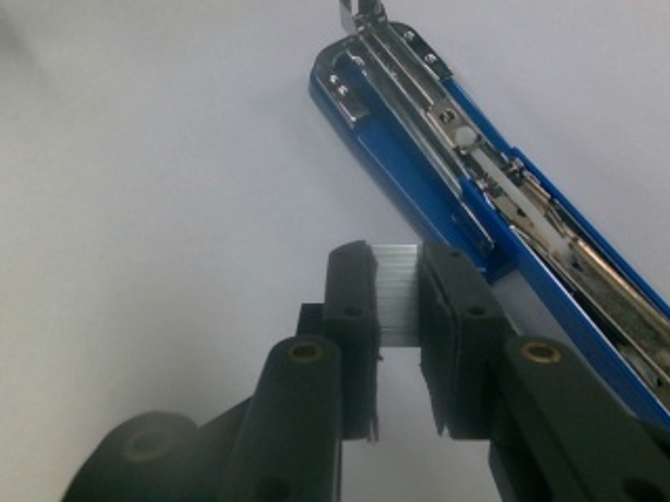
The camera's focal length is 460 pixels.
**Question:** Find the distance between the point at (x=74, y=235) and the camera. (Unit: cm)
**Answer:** Maybe 20.6 cm.

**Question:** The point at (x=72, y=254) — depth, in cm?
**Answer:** The depth is 20.1 cm.

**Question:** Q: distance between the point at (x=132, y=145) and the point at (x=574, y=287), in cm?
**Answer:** Around 20.2 cm.

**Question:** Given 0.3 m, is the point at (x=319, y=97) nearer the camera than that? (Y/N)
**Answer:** Y.

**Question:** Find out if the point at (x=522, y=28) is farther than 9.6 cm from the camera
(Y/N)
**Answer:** Y.

